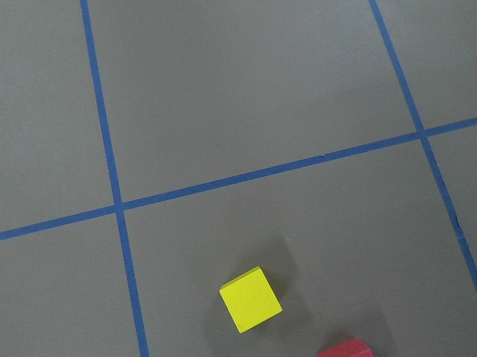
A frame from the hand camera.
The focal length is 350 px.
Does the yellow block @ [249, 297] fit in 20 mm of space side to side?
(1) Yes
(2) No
(2)
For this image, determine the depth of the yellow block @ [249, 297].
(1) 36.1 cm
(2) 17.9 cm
(1)
